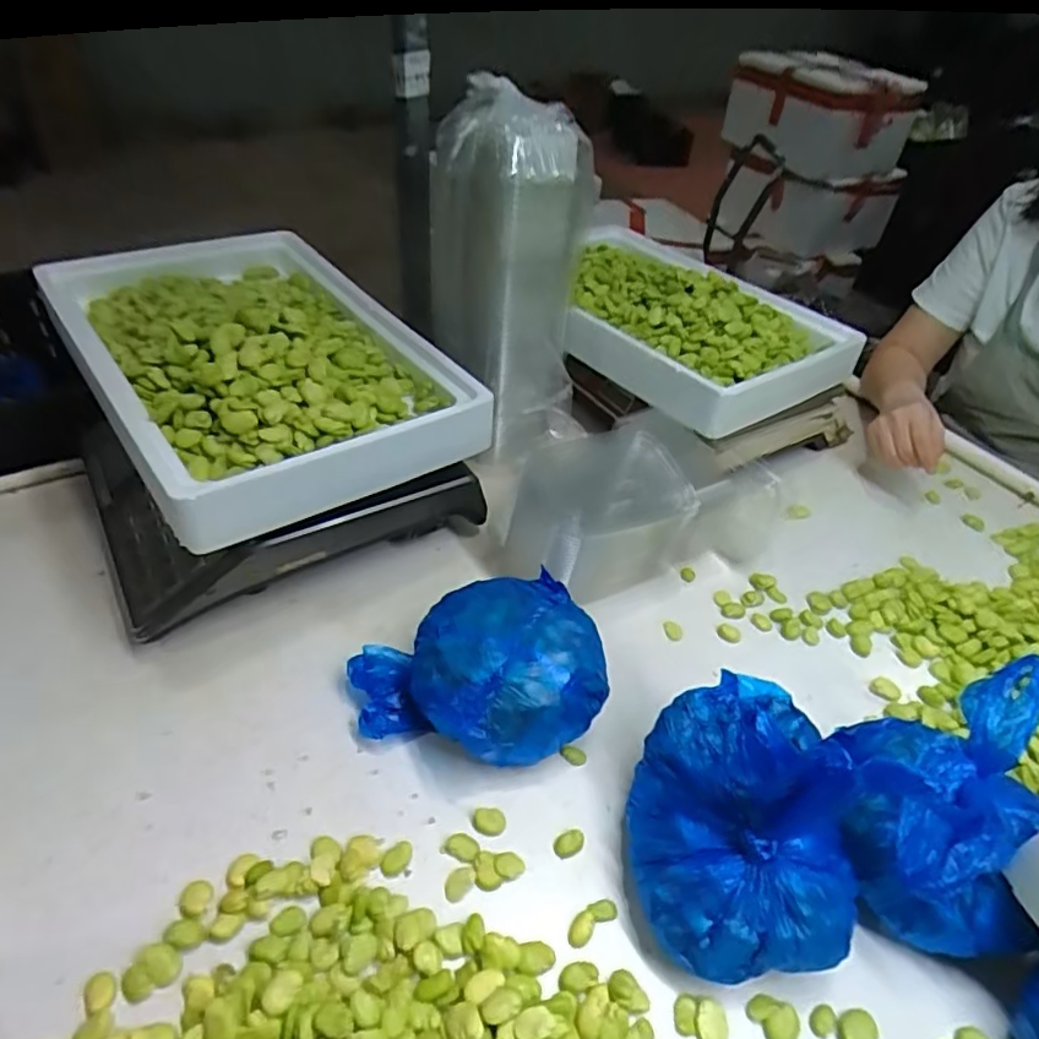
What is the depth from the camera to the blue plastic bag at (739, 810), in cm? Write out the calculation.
Edges: (735, 673), (735, 984)
Actual size parallel to the image plane ≈ 21.5 cm
Apparent size = 984 - 673 = 311 px
Focal length ≈ 690 px
Depth = focal length * actual size / apparent size = 690 * 21.5 / 311 = 47.7 cm
